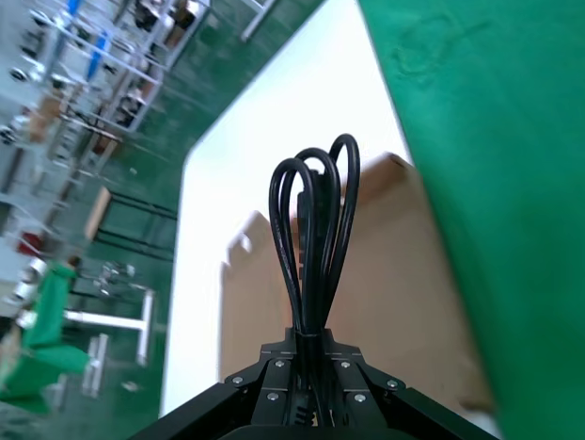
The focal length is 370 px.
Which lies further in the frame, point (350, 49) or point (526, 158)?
point (350, 49)

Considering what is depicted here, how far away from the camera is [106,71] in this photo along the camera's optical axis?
3408mm

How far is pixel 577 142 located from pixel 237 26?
9.124ft

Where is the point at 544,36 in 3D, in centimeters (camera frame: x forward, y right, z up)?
(35.2, 24.4, 17.8)

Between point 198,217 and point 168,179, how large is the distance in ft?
7.42

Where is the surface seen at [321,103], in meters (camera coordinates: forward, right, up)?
(0.576, 0.045, 0.183)

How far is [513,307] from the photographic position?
0.30 m

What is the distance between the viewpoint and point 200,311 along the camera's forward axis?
2.203ft

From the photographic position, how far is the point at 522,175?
1.082 ft

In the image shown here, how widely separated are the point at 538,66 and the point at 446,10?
162 mm

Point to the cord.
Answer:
(312, 227)

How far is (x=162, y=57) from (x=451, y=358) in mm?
3722

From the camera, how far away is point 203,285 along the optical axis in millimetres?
689

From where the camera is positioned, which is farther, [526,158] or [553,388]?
[526,158]

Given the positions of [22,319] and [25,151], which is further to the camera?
[25,151]

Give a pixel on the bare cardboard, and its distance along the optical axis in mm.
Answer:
[406, 273], 378 mm

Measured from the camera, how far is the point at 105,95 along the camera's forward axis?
11.707 ft

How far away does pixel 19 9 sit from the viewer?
3.30 m

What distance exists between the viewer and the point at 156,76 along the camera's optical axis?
352.0 cm
